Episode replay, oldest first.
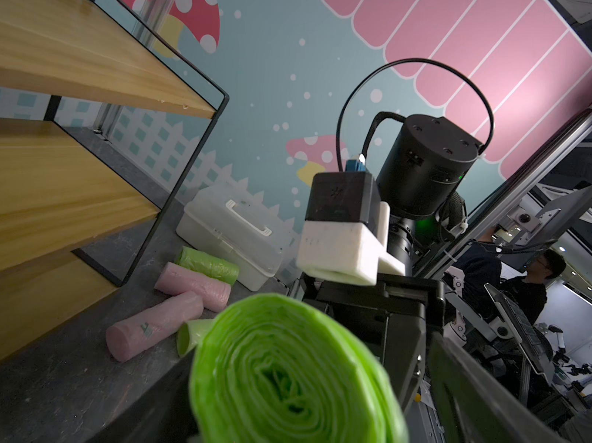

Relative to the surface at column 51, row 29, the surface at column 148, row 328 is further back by 19.7 centimetres.
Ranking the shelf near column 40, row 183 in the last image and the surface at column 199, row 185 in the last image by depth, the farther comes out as the surface at column 199, row 185 in the last image.
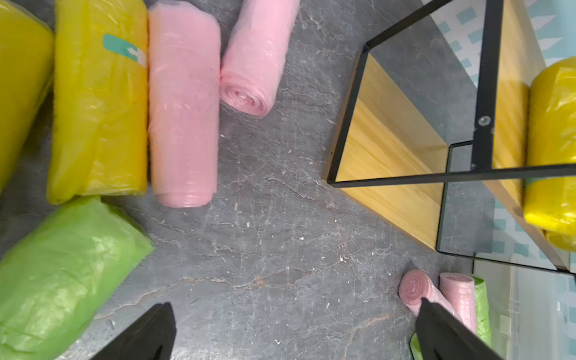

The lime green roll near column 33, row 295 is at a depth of 13.2 centimetres.
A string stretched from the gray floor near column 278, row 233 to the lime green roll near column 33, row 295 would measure 18.8 centimetres.
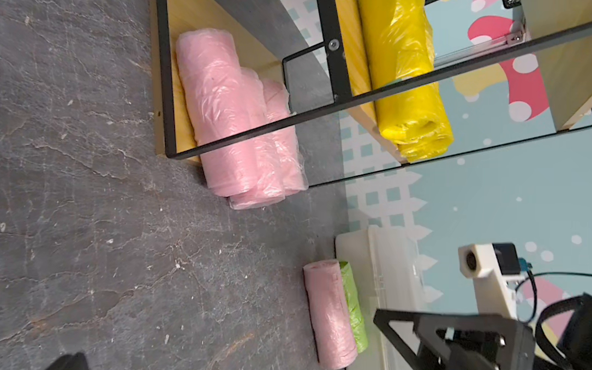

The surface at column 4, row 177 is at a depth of 19.3 centimetres.
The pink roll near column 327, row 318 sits 52.8 centimetres from the camera.
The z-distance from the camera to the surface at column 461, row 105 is 87.9 centimetres.
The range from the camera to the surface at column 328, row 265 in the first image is 10.4 centimetres.
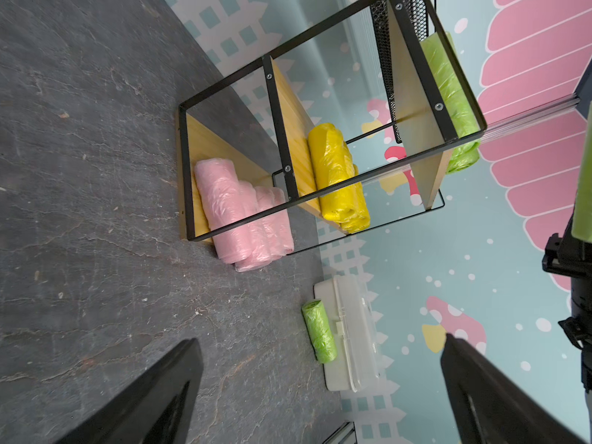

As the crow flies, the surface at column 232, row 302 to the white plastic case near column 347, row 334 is 36.2 centimetres.
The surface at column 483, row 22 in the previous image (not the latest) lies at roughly 82.5 centimetres from the camera.
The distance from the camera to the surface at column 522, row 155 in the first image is 58.5 centimetres.
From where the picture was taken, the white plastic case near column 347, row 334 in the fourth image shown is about 63.2 centimetres away.
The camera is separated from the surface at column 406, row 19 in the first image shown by 56.7 centimetres.
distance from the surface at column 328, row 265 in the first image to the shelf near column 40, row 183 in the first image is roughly 37.2 centimetres
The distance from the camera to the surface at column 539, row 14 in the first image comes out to 50.2 centimetres.
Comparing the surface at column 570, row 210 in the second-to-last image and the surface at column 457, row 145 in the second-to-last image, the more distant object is the surface at column 457, row 145 in the second-to-last image.
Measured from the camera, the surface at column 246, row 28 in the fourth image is 53.3 centimetres away.
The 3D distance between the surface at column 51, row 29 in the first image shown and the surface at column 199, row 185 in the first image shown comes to 62.1 centimetres.
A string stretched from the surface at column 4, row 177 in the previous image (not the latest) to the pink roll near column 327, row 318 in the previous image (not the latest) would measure 43.3 centimetres.
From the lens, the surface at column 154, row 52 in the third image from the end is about 18.4 centimetres away.
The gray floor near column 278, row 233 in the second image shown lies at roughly 27.5 centimetres from the camera.
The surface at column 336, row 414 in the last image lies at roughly 61.9 centimetres from the camera.
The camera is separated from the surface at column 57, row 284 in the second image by 13.8 centimetres.
